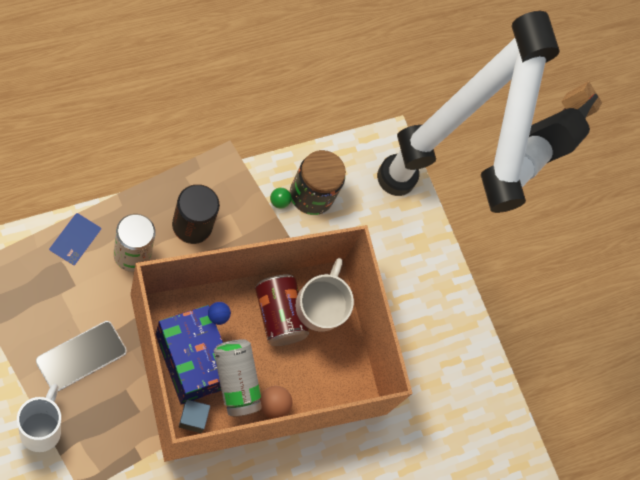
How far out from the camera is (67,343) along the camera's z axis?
2010 mm

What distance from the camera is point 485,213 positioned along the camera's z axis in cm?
333.9

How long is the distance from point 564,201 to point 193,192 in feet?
5.405

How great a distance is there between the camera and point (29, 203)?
3079mm

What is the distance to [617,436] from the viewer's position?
318.7cm

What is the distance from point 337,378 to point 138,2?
1.651 meters

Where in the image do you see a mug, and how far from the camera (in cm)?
[40,422], 196.0 cm

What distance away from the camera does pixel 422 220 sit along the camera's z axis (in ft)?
7.334

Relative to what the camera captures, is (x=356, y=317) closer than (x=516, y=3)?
Yes

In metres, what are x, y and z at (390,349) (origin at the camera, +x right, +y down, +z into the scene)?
(0.119, 0.185, 1.989)

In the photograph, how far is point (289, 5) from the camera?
344.4 cm

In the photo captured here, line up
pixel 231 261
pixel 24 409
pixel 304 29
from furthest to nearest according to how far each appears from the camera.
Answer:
1. pixel 304 29
2. pixel 231 261
3. pixel 24 409

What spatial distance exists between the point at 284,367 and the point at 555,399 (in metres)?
1.328

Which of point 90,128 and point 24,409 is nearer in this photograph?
point 24,409

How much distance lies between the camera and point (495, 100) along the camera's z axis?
3.474m

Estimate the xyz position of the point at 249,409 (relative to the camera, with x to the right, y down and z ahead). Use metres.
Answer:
(-0.114, 0.275, 1.912)

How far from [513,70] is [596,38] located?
190.0 centimetres

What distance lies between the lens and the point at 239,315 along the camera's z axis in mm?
2094
